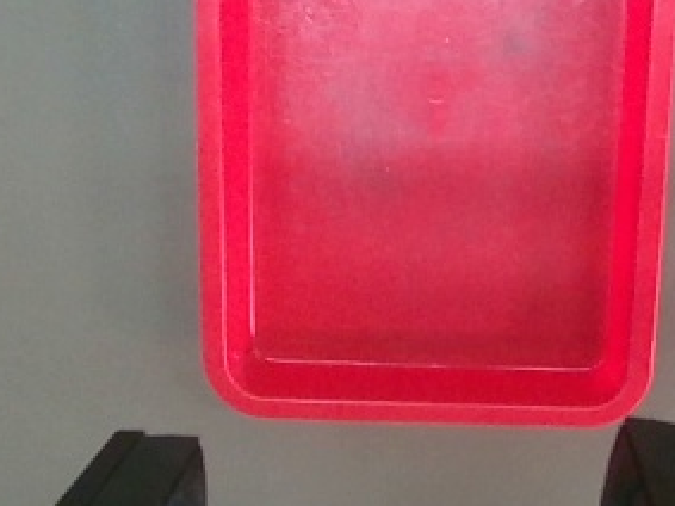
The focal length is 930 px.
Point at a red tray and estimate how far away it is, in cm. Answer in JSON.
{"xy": [435, 39], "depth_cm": 53.6}
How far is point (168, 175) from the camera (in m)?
0.552
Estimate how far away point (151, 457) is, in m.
0.184
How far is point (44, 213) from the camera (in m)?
0.556
